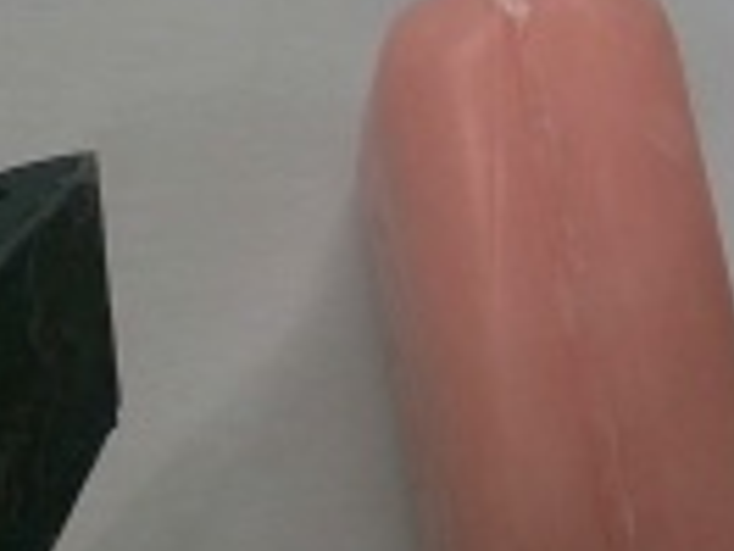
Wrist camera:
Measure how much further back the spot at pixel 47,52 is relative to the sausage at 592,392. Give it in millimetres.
59 mm.
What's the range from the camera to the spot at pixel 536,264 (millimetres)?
106 mm.
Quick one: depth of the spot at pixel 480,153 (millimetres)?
108 mm.
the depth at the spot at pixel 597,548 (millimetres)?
101 mm.
